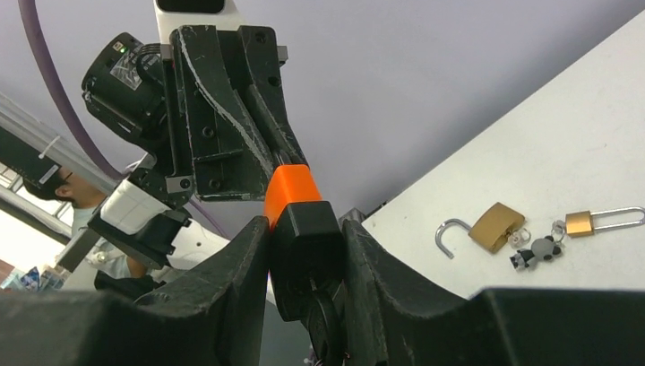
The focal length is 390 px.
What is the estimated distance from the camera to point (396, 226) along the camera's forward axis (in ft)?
2.404

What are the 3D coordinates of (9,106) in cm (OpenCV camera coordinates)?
(-54.8, -13.4, 65.9)

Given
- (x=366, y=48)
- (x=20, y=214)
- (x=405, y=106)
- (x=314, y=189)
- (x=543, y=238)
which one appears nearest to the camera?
(x=314, y=189)

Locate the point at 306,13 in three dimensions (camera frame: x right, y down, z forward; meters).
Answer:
(-0.026, -0.278, 0.635)

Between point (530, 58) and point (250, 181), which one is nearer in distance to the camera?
point (250, 181)

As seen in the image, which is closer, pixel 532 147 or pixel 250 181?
pixel 250 181

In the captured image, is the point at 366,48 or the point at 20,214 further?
the point at 20,214

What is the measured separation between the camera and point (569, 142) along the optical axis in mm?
575

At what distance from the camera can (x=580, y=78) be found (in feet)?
2.086

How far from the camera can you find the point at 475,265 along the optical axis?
1.831ft

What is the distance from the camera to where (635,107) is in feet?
1.742

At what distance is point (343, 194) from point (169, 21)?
2.069 feet

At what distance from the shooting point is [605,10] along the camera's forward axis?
2.199 feet

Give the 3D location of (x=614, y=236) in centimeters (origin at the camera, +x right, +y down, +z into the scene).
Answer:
(33.5, 6.1, 45.0)

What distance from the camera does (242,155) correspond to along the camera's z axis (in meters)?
0.208

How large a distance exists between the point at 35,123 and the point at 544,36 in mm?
920

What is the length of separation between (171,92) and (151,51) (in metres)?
0.079

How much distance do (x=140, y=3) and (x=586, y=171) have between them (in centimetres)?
69.6

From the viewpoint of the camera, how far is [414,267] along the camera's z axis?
637mm

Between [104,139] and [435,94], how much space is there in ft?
2.059

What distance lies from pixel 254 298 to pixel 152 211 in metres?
0.414

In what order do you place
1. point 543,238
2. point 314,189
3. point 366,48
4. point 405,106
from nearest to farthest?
1. point 314,189
2. point 543,238
3. point 366,48
4. point 405,106

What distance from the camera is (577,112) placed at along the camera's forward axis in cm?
59.7
